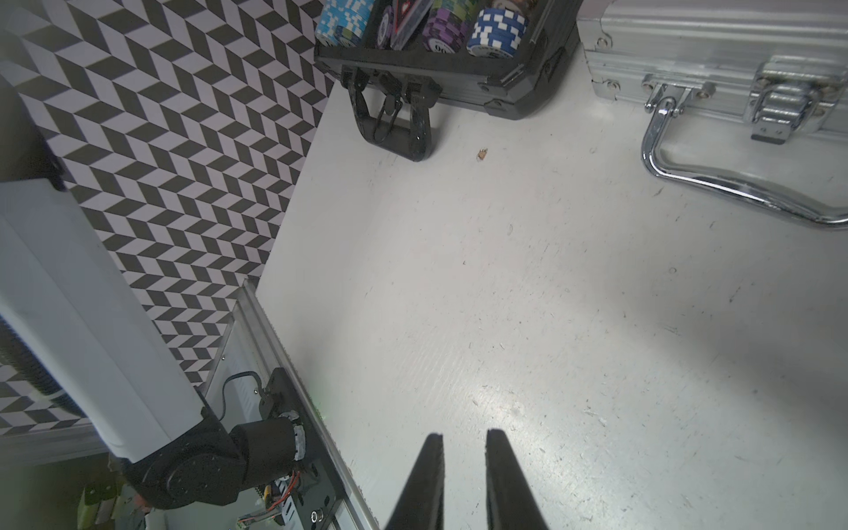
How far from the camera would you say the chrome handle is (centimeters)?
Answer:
14.8cm
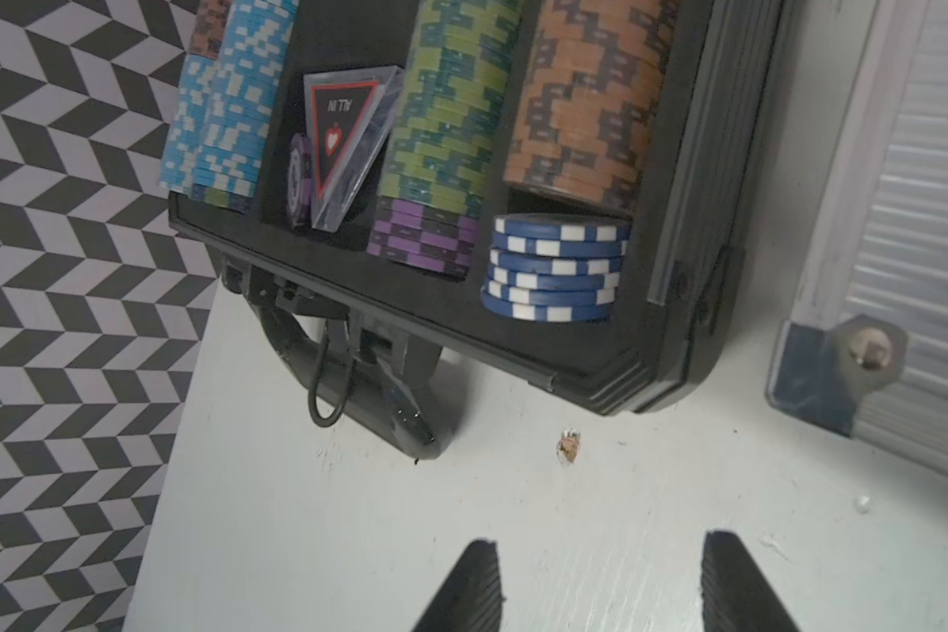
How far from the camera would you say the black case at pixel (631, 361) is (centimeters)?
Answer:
11.9cm
